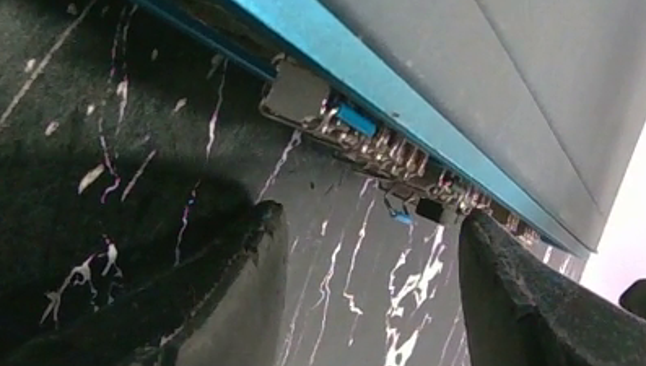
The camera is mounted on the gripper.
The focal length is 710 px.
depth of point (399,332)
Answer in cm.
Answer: 26.5 cm.
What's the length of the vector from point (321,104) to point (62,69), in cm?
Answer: 3.6 cm.
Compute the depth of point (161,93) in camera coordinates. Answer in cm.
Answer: 11.4 cm.
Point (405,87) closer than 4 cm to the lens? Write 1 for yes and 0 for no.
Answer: 0
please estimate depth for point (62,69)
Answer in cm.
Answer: 9.7 cm.
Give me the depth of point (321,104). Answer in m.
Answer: 0.088 m.
